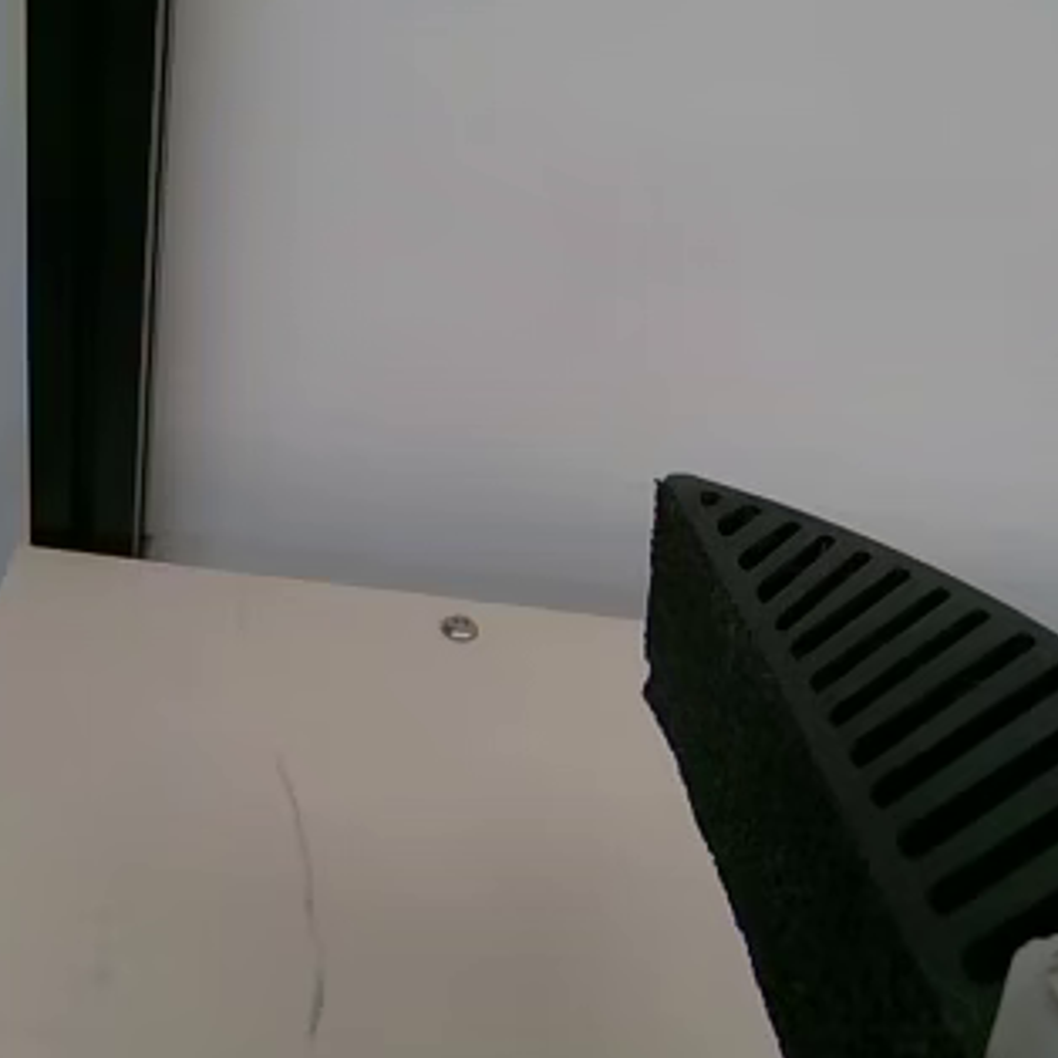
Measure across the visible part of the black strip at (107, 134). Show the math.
True size ≈ 4.1 cm
Opposite edges: (28, 134), (156, 134)
Size in pixels = 156 − 28 = 128 px
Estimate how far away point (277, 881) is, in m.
0.388
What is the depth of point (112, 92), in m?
0.415
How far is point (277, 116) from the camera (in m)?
0.460
